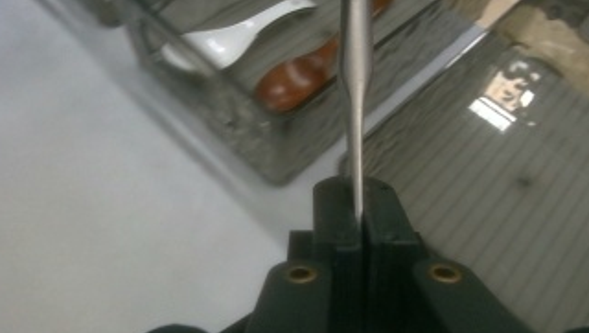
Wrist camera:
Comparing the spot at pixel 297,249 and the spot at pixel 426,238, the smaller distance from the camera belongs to the spot at pixel 297,249.
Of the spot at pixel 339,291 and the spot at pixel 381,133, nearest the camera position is the spot at pixel 339,291.
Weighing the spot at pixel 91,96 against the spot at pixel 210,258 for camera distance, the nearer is the spot at pixel 210,258.
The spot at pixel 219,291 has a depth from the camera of 8.7in.
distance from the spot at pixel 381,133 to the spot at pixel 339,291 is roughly 5.3in
